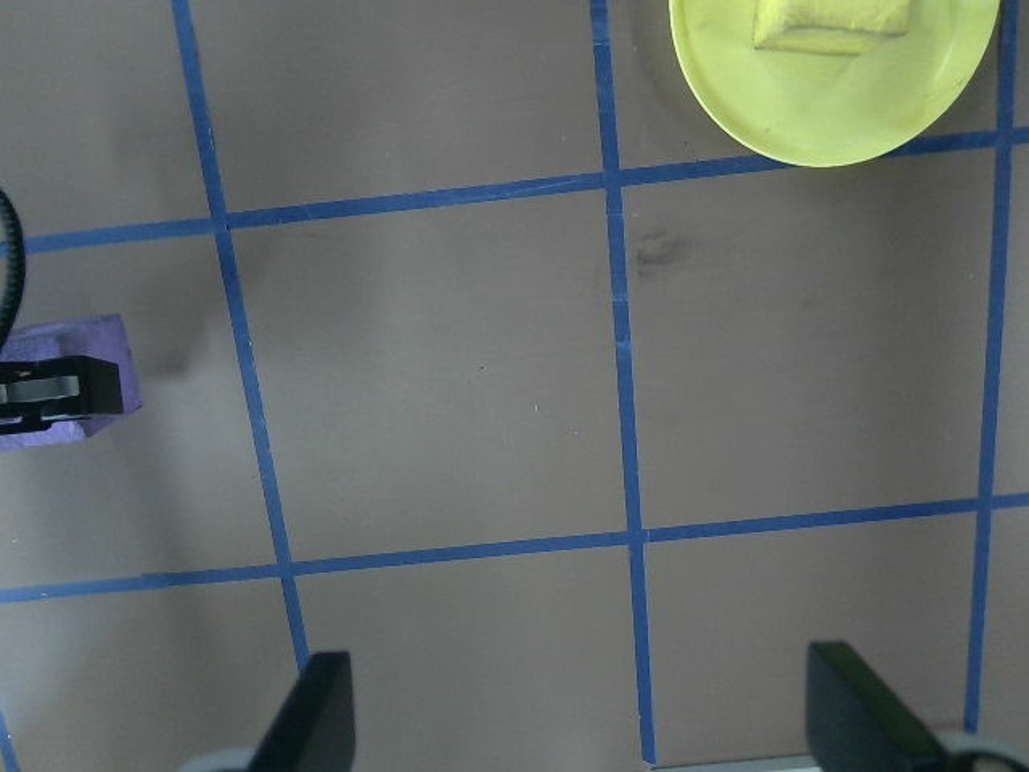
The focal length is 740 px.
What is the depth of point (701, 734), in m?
0.558
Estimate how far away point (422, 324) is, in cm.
47.9
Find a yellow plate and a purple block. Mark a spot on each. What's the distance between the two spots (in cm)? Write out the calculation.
Yellow plate: pixel (836, 95), depth ≈ 43.8 cm
Purple block: pixel (65, 341), depth ≈ 41.8 cm
Difference across the image ≈ 46.7 cm
Depth difference = 43.8 - 41.8 = 2.0 cm
Total distance = sqrt(difference across the image^2 + depth difference^2) = sqrt(46.7^2 + 2.0^2) = 46.7 cm
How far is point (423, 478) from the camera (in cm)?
50.7
